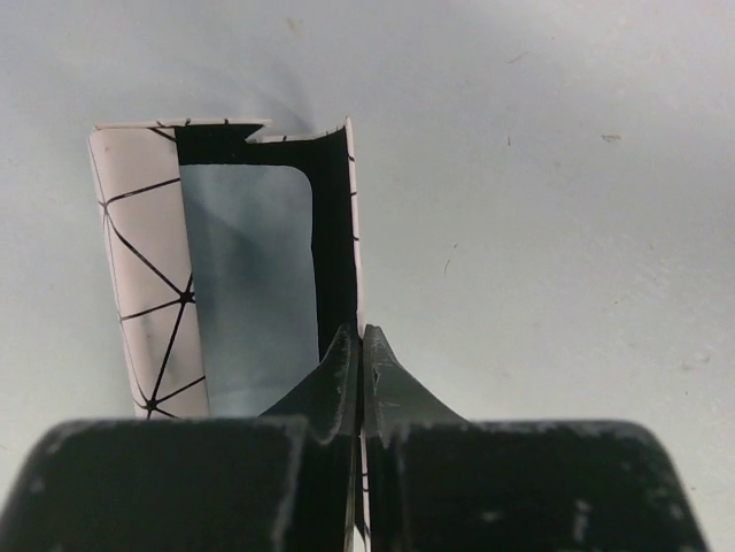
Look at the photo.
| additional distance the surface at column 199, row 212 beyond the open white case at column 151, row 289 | 4.2 cm. |
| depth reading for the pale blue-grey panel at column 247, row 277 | 18.1 cm. |
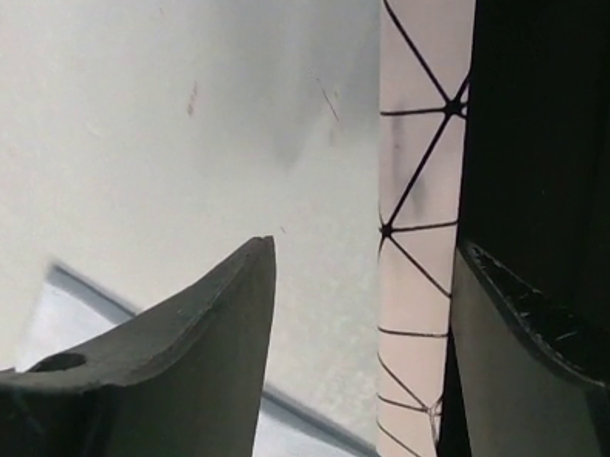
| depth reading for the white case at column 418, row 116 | 12.2 cm. |
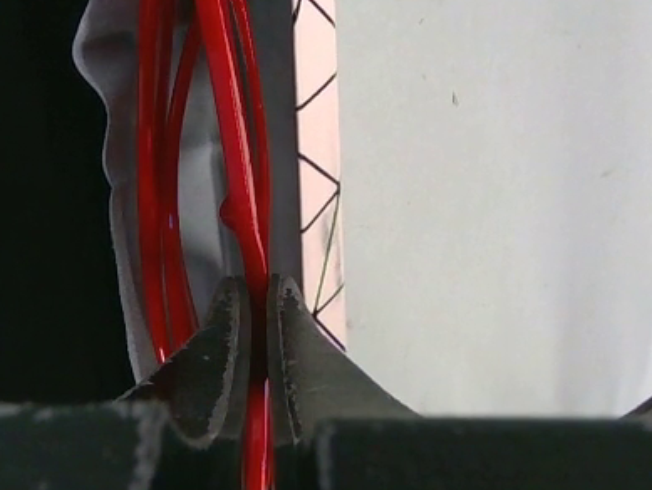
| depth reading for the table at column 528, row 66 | 25.8 cm. |
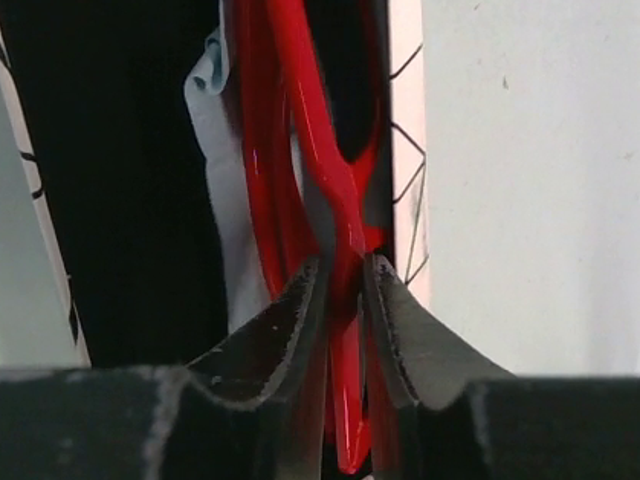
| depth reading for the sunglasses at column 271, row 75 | 12.3 cm. |
